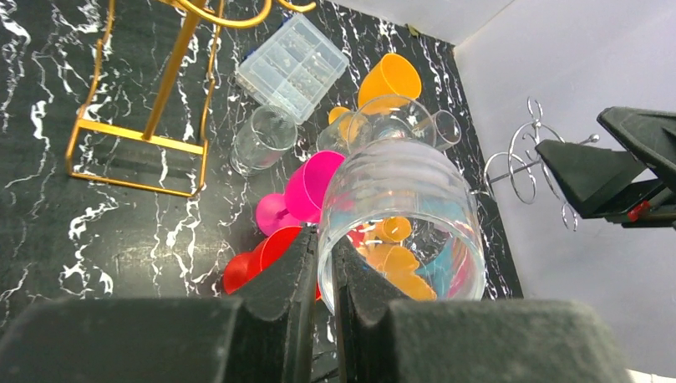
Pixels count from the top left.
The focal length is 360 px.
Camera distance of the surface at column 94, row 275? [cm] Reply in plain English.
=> The surface at column 94, row 275 sits 41.6cm from the camera.
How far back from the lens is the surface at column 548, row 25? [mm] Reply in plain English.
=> The surface at column 548, row 25 sits 831mm from the camera.
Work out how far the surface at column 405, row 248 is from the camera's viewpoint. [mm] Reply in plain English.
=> From the viewpoint of this photo, the surface at column 405, row 248 is 159mm away.
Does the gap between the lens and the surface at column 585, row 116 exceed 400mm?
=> Yes
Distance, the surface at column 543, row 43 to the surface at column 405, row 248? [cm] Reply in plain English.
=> Going straight from the surface at column 543, row 43 to the surface at column 405, row 248 covers 89.1cm.
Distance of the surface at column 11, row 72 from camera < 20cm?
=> No
